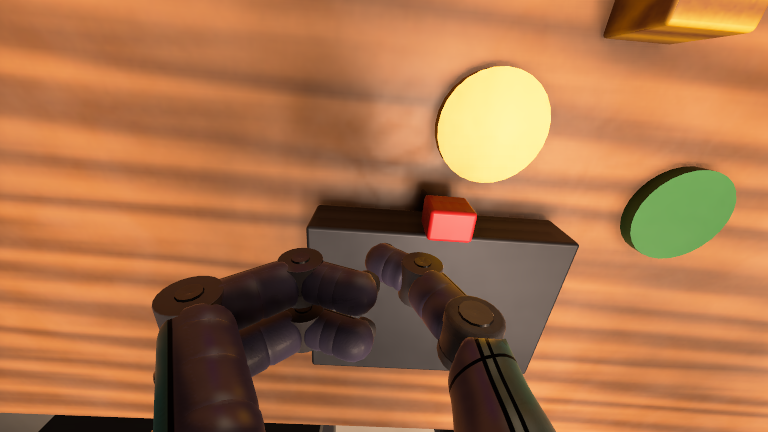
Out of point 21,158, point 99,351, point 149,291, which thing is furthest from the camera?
point 99,351

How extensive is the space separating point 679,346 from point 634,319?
0.175 feet

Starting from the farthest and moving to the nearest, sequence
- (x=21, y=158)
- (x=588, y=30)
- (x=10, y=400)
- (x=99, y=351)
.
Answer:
(x=10, y=400) > (x=99, y=351) > (x=21, y=158) > (x=588, y=30)

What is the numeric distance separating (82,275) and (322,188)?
6.86 inches

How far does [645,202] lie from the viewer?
0.517 feet

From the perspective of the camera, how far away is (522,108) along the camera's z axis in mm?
136

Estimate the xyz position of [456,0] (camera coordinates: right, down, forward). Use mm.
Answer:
(32, -96, 125)

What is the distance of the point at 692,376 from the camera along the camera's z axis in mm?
232

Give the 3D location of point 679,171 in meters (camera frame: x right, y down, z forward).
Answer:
(0.162, -0.024, 0.154)

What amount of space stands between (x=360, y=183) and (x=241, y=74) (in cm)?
7.9

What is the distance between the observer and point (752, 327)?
8.24 inches

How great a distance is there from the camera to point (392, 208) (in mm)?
167

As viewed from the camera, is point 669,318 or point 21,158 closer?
point 21,158

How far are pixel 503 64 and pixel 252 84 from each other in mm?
123

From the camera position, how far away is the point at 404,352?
0.575 ft

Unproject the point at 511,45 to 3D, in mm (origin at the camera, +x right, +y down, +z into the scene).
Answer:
(60, -80, 132)

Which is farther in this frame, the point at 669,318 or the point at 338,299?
the point at 669,318

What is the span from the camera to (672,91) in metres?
0.141

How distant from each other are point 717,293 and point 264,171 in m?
0.311

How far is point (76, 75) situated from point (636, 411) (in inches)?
18.14

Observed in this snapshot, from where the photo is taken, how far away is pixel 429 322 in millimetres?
70

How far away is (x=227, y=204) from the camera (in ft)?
0.542

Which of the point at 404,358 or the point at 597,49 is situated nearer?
the point at 597,49
